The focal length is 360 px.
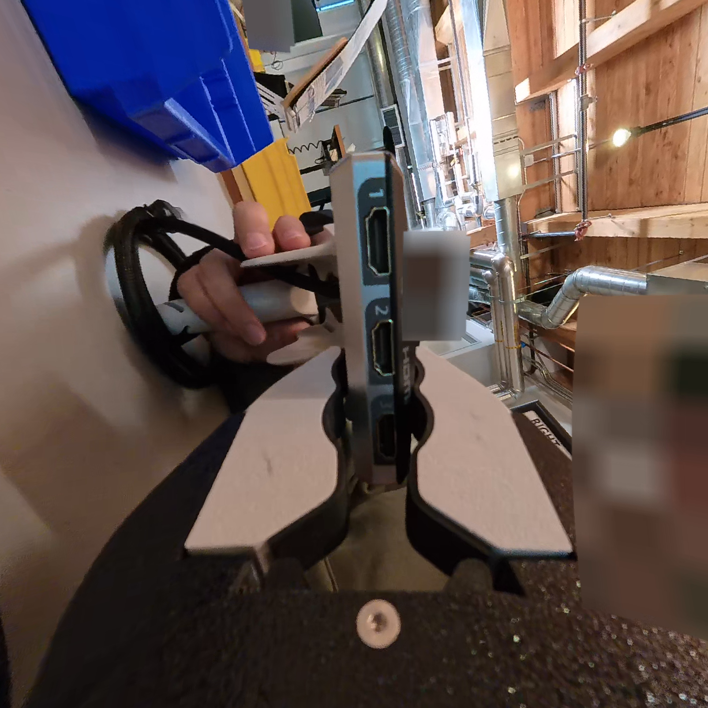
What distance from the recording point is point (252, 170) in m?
0.733

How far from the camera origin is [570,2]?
3.133 meters

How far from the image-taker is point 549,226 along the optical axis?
3.604 metres

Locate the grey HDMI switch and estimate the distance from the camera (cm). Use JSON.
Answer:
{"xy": [356, 231], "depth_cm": 9.0}

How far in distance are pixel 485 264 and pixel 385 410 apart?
4221 mm

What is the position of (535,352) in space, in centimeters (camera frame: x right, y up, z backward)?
(221.0, 1.3, -414.4)

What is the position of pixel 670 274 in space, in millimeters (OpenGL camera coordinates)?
(1882, 470, -2003)

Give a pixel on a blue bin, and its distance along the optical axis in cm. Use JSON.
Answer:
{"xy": [140, 48], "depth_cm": 23.0}

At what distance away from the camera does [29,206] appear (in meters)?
0.173

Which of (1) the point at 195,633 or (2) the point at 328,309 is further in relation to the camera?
(2) the point at 328,309

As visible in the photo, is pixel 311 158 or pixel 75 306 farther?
pixel 311 158

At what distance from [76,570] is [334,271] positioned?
0.161m

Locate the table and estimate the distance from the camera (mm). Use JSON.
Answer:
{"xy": [54, 248], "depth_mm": 179}

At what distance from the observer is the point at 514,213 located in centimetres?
365.1

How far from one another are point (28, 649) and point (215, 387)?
0.656 feet

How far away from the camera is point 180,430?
222 mm

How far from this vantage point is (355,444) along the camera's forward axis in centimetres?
10.6

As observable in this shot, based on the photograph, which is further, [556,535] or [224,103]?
[224,103]

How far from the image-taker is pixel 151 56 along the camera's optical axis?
0.231 m

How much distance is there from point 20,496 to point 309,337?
0.137 m
